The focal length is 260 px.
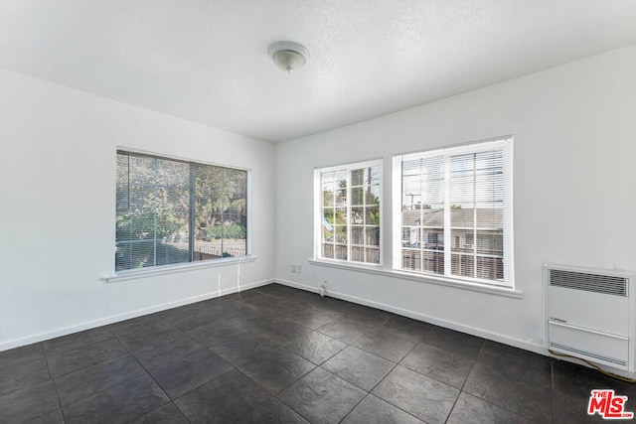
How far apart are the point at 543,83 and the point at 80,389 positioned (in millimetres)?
4692

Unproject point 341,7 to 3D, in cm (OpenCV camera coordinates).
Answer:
(16, -137, 177)

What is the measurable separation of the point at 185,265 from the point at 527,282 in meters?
4.19

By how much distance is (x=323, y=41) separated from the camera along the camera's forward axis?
2.10 m

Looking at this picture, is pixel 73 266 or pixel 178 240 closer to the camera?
pixel 73 266

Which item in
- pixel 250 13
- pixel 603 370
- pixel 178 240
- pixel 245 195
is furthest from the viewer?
pixel 245 195

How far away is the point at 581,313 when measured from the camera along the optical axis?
2182mm

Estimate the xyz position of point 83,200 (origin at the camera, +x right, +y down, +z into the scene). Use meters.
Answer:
(-2.65, -0.14, 2.99)

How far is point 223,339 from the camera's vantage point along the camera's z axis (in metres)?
2.80

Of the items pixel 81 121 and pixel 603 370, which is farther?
pixel 81 121

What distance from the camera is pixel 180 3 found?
1743 mm

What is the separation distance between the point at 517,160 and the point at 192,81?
3.41 m

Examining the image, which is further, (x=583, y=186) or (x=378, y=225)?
(x=378, y=225)

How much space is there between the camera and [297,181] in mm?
4730

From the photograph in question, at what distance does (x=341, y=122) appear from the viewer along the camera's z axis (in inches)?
155

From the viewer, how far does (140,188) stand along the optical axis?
11.4 feet

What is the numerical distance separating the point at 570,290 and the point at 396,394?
5.70 ft

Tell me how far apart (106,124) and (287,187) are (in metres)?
2.69

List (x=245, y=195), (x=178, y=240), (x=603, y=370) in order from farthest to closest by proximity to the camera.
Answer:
(x=245, y=195) → (x=178, y=240) → (x=603, y=370)

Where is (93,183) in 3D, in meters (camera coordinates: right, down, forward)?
(-2.59, -0.33, 3.05)

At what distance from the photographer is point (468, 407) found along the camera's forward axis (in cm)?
180

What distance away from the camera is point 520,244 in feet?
8.61

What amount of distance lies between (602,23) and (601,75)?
0.55m
